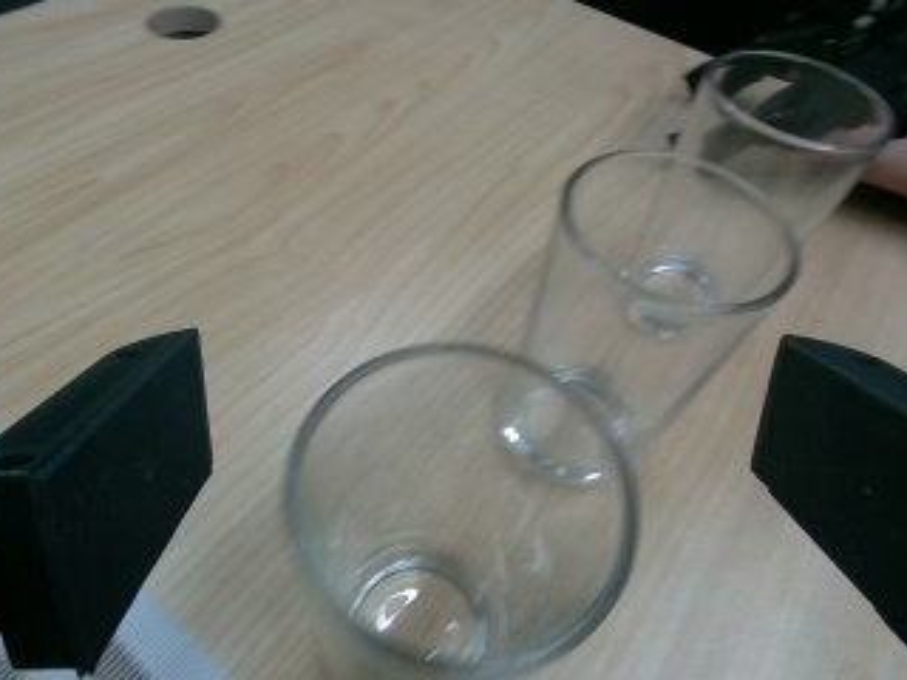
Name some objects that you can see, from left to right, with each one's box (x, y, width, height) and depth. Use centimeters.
1. clear drinking glass: [283, 346, 355, 334], 20.0 cm
2. clear drinking glass: [502, 150, 297, 332], 21.5 cm

